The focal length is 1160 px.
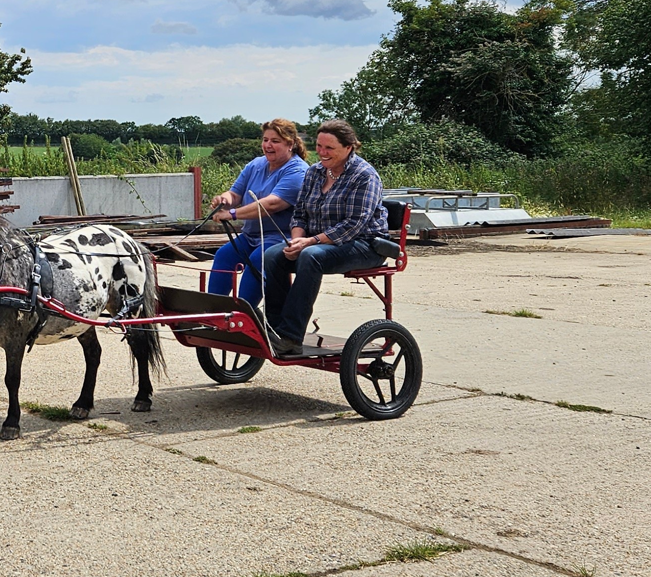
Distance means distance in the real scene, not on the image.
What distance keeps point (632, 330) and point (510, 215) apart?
13996 mm

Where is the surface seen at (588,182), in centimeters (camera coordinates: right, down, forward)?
(699, -284, 3125)

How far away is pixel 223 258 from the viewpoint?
7.75 meters

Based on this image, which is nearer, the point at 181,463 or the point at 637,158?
the point at 181,463

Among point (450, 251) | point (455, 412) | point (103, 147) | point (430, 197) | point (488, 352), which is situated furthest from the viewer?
point (103, 147)

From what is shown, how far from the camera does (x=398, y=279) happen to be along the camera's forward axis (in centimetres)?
1537

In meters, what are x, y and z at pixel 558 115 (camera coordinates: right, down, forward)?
(7.80, -5.80, 39.07)

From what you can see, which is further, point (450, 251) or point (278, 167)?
point (450, 251)

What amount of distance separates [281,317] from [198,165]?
21891mm

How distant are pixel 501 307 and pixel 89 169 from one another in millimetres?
17486

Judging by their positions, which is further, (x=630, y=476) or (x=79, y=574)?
(x=630, y=476)

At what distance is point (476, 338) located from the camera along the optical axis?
10110 millimetres

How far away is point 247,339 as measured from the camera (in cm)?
708

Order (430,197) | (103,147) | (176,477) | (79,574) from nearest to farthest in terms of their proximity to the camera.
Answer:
1. (79,574)
2. (176,477)
3. (430,197)
4. (103,147)

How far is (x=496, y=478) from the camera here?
565 centimetres

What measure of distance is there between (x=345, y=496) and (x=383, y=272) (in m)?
2.38

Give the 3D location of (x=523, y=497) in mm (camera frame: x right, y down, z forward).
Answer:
(887, 936, 5344)

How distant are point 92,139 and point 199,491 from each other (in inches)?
991

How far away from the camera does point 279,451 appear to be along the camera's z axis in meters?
6.16

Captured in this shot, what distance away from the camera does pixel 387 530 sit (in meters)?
4.82

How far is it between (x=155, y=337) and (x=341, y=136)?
1.71 m

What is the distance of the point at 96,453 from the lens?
603 cm

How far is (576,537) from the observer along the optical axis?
15.7 ft
